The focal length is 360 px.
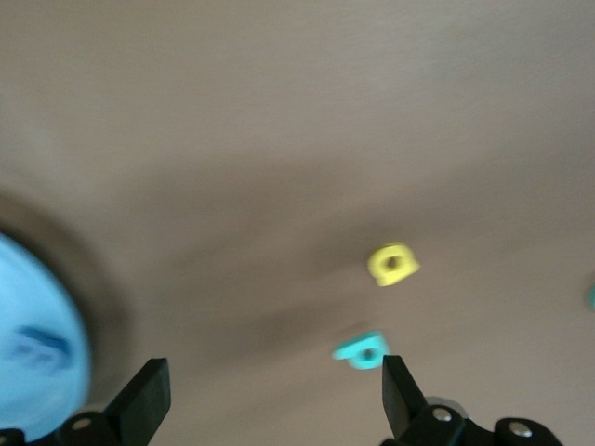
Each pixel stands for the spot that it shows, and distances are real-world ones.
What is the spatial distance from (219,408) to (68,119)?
22.2 cm

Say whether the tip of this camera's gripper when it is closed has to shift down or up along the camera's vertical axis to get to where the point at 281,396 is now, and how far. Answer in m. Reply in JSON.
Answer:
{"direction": "down", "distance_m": 0.064}

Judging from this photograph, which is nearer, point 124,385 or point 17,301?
point 17,301

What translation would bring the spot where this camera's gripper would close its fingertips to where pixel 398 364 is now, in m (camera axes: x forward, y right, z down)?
(-0.026, 0.048, -0.009)

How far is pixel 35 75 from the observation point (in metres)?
0.202

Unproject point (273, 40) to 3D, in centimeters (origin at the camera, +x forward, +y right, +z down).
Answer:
(20.0, -1.5, -10.4)

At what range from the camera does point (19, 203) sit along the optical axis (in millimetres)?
221

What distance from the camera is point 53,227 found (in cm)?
22.6

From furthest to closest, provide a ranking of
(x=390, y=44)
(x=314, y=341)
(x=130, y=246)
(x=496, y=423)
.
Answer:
(x=314, y=341) → (x=130, y=246) → (x=390, y=44) → (x=496, y=423)

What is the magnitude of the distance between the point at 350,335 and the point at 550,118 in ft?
0.620

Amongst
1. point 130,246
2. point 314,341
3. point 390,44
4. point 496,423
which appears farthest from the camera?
point 314,341

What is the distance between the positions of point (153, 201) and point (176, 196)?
1.4 cm

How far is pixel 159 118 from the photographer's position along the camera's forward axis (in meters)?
0.210

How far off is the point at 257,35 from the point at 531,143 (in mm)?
176

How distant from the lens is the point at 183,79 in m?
0.205

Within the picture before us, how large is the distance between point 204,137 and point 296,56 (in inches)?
2.78

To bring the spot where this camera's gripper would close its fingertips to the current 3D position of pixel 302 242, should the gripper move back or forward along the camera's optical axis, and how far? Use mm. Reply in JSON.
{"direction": "forward", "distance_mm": 70}

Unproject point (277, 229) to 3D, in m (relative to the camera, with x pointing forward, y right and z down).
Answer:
(0.231, -0.015, 0.001)

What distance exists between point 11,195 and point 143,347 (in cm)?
12.8

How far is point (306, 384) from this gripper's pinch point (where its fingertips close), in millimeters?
116

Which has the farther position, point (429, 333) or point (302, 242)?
point (429, 333)

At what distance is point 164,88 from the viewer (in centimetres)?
20.6

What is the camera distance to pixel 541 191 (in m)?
0.230

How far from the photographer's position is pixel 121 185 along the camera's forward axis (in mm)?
220

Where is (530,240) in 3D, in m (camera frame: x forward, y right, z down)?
(0.239, 0.154, 0.009)

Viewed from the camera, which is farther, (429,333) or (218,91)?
(429,333)

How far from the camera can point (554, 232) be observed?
238mm
